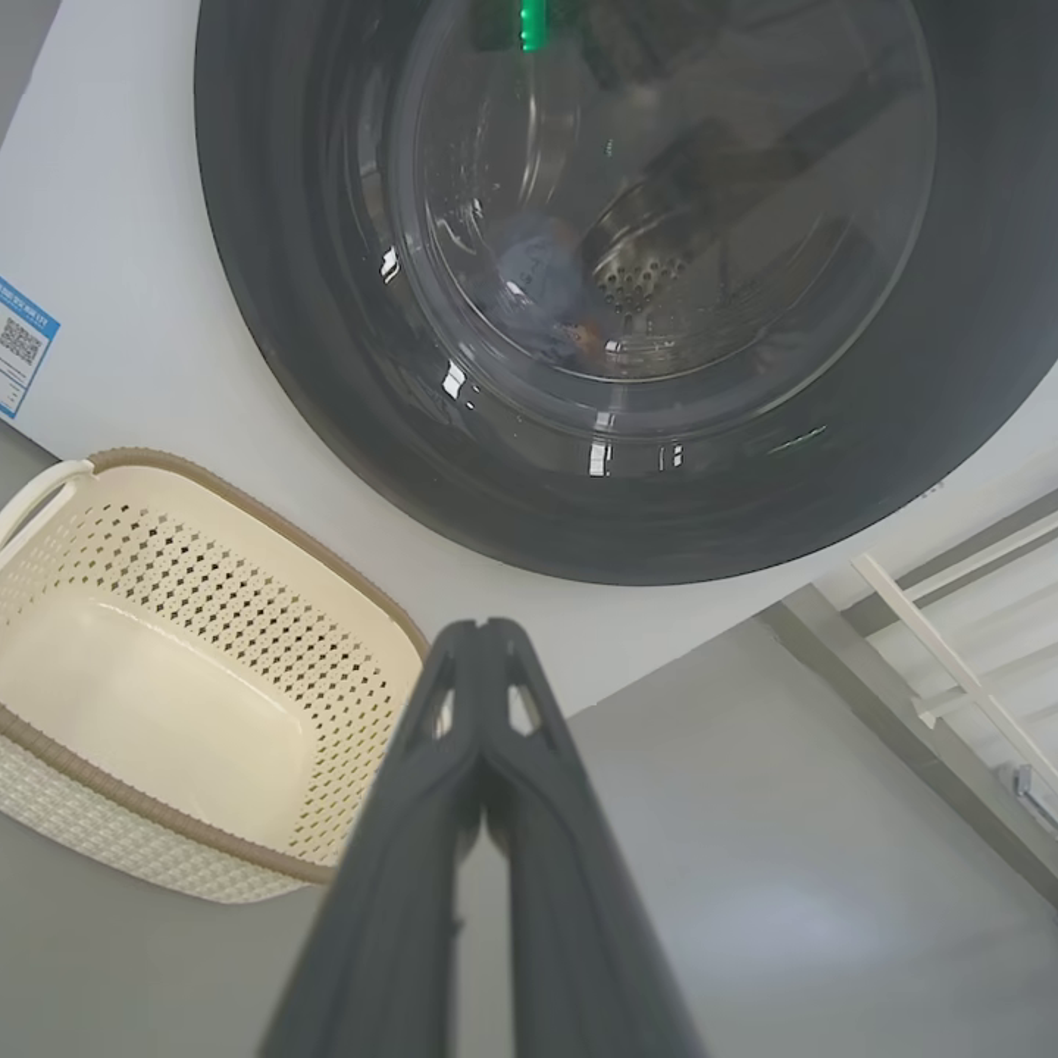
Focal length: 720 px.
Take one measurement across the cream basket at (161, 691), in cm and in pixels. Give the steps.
Real size ≈ 23.4 cm
Edge pixels: (85, 856), (251, 497)
Size in the image = √((251 − 85)² + (856 − 497)²) = 396 px
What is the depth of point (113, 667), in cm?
50.4
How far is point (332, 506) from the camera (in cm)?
52.9
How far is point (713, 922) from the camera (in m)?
0.81
